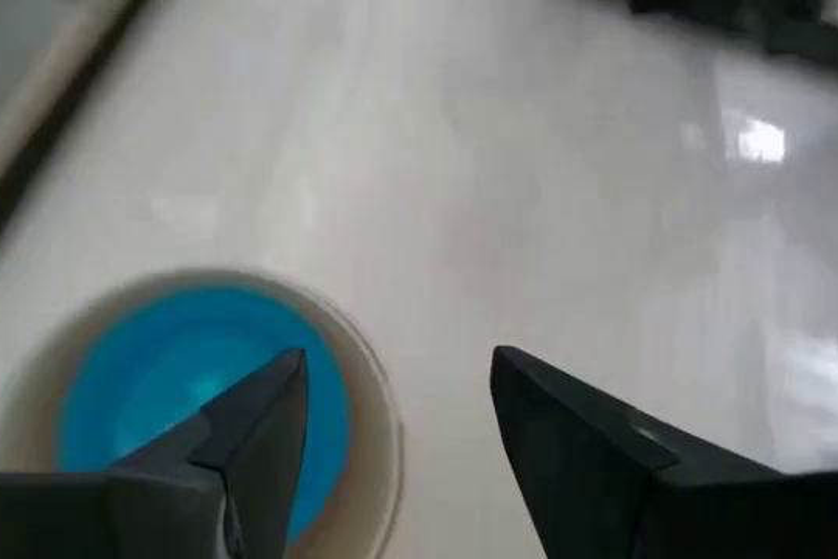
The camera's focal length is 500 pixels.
Locate a bright blue bowl with one point. If it isn't there, say "None".
column 186, row 388
